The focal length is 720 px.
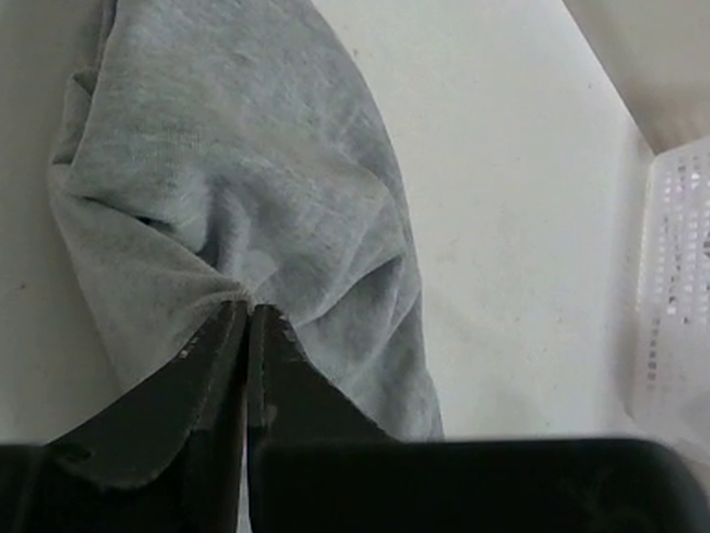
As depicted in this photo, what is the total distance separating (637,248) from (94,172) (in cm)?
64.1

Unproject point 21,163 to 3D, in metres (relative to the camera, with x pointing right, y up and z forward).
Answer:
(-0.107, 0.033, 0.218)

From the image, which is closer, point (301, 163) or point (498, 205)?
point (301, 163)

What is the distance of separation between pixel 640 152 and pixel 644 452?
0.775 metres

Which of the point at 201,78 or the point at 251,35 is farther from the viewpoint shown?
the point at 251,35

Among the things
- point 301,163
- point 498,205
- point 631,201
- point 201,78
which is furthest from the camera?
point 631,201

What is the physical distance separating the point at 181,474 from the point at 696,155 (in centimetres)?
77.4

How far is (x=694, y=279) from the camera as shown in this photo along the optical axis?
69.2 centimetres

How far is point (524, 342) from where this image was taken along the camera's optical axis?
0.522m

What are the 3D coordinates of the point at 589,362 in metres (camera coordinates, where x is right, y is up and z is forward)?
(0.192, -0.079, 0.624)

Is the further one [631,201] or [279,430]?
[631,201]

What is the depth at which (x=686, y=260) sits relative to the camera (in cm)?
70.6

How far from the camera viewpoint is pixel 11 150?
21.6 cm

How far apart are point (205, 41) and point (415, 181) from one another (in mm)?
202

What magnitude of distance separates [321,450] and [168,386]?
66 millimetres

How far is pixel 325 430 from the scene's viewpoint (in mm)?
81

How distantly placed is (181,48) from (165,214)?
54 mm

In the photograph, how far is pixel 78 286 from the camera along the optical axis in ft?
0.769

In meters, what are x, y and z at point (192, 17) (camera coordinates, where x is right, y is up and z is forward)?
(-0.052, 0.079, 0.221)

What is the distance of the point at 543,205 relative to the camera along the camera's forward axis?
550 mm

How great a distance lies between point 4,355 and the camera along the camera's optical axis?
0.214 meters

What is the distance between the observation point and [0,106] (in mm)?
212

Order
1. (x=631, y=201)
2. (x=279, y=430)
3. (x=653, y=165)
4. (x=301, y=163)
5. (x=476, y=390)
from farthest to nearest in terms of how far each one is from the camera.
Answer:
(x=653, y=165), (x=631, y=201), (x=476, y=390), (x=301, y=163), (x=279, y=430)
